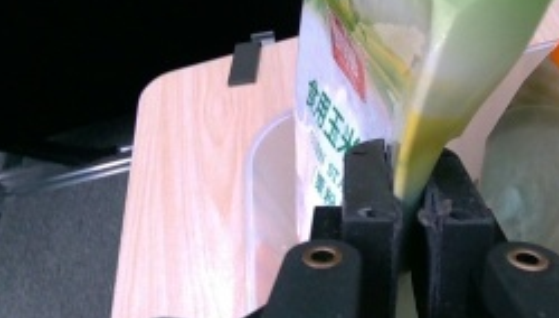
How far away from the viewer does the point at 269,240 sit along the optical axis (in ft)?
0.636

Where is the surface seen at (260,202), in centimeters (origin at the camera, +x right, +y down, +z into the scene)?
(-0.7, 1.7, 19.7)

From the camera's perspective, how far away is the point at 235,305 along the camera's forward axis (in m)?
0.270

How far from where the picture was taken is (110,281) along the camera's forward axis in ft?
3.672

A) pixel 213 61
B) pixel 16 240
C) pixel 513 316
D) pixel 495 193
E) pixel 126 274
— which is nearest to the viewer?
pixel 513 316

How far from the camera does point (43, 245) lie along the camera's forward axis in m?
1.226

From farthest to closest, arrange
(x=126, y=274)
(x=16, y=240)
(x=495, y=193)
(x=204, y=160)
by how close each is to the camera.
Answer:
1. (x=16, y=240)
2. (x=204, y=160)
3. (x=126, y=274)
4. (x=495, y=193)

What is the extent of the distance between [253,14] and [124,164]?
595mm

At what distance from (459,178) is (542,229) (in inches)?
3.94

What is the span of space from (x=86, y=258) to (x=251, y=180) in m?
1.081

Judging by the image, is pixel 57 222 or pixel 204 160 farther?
pixel 57 222

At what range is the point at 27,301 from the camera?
1.145 m

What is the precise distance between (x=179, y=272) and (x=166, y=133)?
11.2 cm

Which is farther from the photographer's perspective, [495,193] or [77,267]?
[77,267]

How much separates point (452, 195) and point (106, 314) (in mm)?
1110

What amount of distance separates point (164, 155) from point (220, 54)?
26.55 inches

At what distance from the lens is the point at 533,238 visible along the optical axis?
0.548 ft

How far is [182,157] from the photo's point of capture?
346 mm

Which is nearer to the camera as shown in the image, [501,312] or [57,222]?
[501,312]

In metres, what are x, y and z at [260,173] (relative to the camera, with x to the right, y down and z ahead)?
(-0.007, 0.006, 0.202)

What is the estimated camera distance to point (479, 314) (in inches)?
2.74

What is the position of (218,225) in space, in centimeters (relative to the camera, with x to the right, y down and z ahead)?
(-3.6, 4.0, 30.4)

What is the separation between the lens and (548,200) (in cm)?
16.4
